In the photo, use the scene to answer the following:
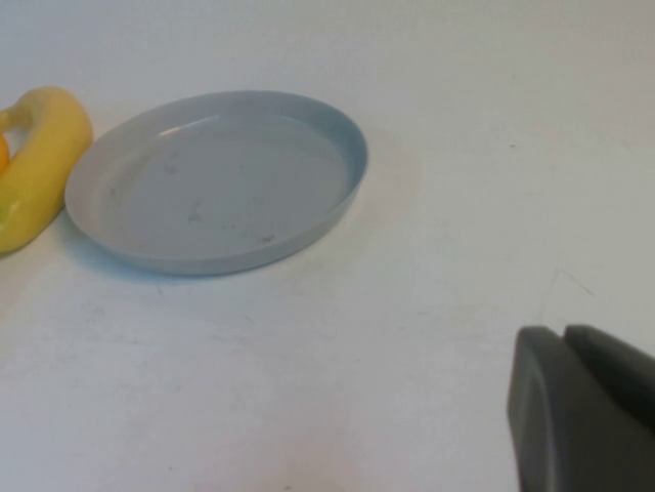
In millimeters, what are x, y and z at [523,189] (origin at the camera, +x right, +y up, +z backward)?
(122, 43, -386)

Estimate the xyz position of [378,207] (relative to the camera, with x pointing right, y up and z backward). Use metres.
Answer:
(0.033, 0.032, -0.385)

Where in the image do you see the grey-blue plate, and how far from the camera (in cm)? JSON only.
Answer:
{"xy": [220, 185], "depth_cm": 41.2}

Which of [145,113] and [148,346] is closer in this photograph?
[148,346]

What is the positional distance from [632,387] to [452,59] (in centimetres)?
47.9

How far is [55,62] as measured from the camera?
603mm

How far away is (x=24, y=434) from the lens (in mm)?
284

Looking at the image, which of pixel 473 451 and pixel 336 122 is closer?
pixel 473 451

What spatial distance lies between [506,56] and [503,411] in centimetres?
35.3

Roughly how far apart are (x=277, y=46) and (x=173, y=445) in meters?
0.417

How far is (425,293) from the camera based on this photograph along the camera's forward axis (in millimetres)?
326

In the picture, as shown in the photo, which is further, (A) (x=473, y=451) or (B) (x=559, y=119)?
(B) (x=559, y=119)

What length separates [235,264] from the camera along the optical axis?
343mm

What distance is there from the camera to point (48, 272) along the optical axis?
1.210 ft

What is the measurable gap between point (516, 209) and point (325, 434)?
0.185m

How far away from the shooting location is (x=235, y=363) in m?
0.302

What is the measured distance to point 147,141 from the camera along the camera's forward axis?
0.452m

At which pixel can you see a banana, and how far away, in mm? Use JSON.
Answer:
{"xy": [35, 165], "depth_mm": 396}

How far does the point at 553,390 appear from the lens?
91 mm
